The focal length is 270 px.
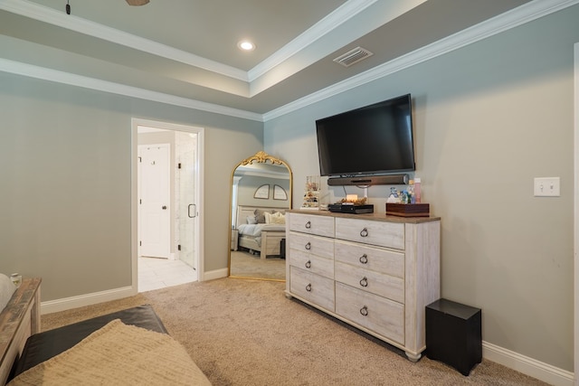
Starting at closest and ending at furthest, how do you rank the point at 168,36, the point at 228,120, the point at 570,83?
the point at 570,83, the point at 168,36, the point at 228,120

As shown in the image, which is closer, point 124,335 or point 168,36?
point 124,335

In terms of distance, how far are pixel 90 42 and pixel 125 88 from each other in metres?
0.82

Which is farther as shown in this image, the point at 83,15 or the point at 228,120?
the point at 228,120

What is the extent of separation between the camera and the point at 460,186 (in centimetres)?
214

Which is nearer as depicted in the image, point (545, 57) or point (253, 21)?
point (545, 57)

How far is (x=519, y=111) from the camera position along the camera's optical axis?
1862 millimetres

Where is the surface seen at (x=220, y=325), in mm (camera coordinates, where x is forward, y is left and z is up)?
(2490, 631, -1212)

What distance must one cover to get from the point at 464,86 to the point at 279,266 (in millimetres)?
2826

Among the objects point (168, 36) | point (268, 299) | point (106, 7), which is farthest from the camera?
point (268, 299)

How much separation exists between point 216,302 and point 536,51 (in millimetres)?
3463

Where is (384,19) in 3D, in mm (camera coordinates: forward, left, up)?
(1960, -678, 1246)

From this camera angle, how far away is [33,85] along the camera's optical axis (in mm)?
2715

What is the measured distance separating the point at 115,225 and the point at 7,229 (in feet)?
2.86

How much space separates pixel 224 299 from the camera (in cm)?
310

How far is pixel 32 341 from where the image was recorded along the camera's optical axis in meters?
1.34

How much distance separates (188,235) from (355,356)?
3553 mm

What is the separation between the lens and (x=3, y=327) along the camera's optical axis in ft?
3.70

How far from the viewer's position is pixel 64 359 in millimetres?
1094

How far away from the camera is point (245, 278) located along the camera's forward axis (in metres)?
3.85

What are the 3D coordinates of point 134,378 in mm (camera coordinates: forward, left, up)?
(973, 552, -660)

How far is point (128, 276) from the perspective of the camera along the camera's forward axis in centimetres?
324

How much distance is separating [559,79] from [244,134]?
11.2 ft
